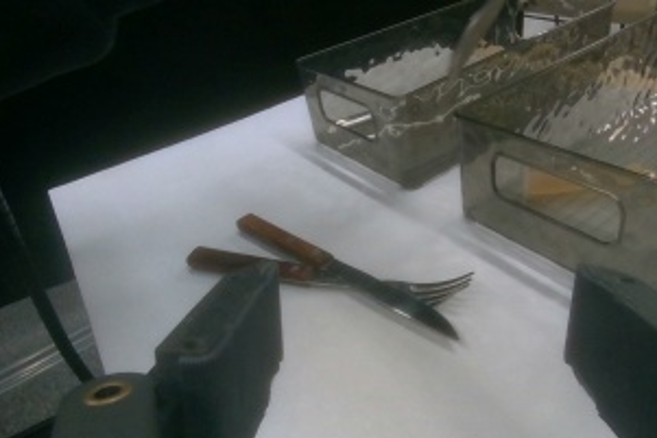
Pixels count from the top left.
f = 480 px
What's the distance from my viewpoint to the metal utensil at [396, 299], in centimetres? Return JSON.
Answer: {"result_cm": 27.3}
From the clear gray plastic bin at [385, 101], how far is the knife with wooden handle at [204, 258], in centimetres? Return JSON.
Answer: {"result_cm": 16.9}
